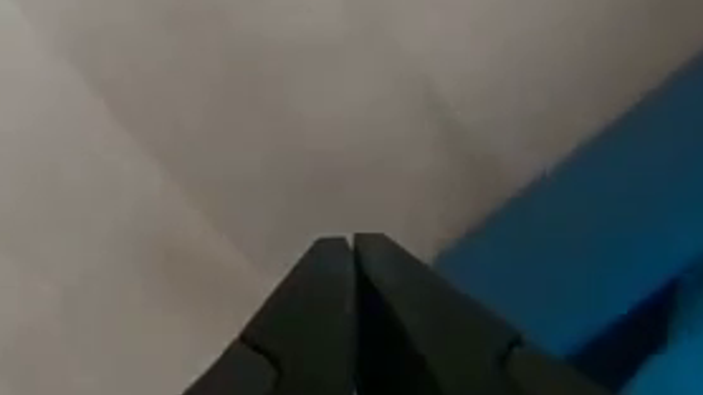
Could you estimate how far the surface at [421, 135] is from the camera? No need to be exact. I'd estimate 16 centimeters.
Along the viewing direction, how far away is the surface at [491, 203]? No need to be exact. Estimated at 16 centimeters.
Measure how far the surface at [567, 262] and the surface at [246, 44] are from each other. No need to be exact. Somewhere around 7 centimeters.
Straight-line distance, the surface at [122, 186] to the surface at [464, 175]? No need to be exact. They're about 6 centimeters apart.
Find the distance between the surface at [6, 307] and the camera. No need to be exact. 14 centimeters, roughly.
